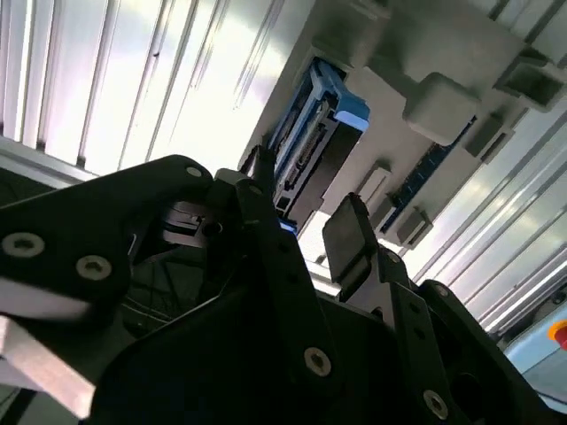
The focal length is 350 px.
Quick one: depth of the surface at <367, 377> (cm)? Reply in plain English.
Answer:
The camera is 7.3 centimeters from the surface at <367, 377>.
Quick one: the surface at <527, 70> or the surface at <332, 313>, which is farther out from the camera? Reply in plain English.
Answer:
The surface at <527, 70>.
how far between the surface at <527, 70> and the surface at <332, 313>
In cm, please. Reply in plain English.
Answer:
Roughly 30.5 centimeters in a straight line.
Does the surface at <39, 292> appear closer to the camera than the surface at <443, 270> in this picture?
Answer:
yes
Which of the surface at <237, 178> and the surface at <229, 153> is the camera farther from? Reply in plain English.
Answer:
I'd go with the surface at <229, 153>.
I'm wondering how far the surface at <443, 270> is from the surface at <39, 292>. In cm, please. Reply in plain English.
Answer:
Around 43.8 centimeters, point to point.
